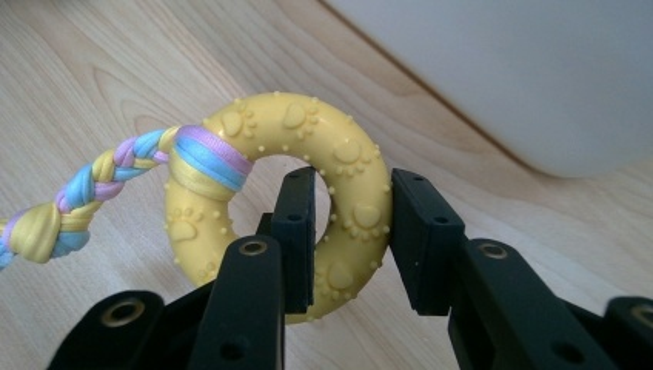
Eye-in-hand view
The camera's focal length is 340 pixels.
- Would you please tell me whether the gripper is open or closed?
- Partly open, around the ring's side
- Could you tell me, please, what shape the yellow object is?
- It is a round ring with a hole in the middle.
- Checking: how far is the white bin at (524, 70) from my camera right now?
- 13.1 cm
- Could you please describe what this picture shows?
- A black two-fingered gripper is positioned around one side of a yellow ring with raised paw prints and a braided pastel cord, above a pale wood-grain surface with a smooth whitish object in the upper right corner.
